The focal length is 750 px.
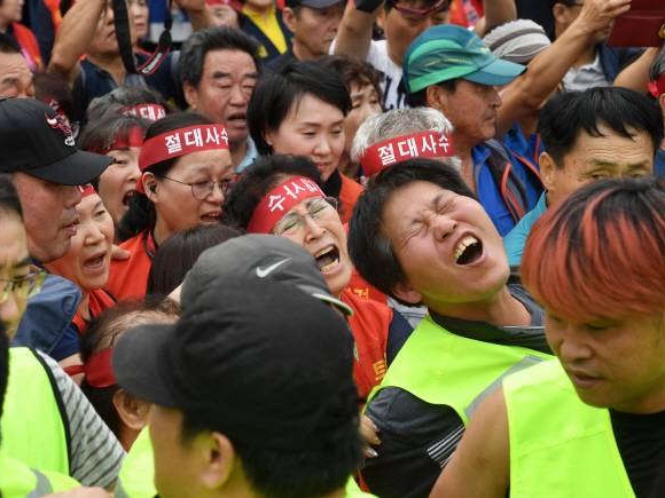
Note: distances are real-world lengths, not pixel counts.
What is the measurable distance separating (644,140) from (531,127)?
7.33 ft

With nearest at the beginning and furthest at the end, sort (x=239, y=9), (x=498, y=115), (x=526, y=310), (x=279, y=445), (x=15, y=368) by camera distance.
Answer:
(x=279, y=445), (x=15, y=368), (x=526, y=310), (x=498, y=115), (x=239, y=9)

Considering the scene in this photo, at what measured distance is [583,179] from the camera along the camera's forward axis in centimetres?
332

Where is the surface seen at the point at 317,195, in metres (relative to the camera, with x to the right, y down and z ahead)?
(-0.07, -0.24, 3.39)

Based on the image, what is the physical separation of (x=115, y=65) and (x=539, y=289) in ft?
15.0

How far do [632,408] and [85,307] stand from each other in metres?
2.24

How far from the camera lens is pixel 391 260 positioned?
2688mm

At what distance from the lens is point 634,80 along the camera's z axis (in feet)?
16.1

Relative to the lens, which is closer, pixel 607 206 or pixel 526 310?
pixel 607 206

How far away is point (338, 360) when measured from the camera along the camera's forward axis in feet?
4.27

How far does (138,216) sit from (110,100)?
108 cm

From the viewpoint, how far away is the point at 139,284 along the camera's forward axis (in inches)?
140

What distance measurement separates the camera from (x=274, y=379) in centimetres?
123

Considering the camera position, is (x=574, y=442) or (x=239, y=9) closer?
(x=574, y=442)

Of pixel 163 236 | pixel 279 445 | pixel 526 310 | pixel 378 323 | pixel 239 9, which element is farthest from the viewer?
pixel 239 9

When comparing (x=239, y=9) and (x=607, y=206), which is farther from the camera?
(x=239, y=9)

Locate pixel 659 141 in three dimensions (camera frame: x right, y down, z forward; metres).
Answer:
(1.47, -0.48, 3.38)

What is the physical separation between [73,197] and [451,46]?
2536 millimetres

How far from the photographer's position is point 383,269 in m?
2.72

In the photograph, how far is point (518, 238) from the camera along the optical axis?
130 inches

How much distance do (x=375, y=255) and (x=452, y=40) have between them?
231 centimetres

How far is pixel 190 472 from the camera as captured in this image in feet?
4.33

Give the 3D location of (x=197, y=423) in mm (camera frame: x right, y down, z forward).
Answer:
(-230, 297, 1288)
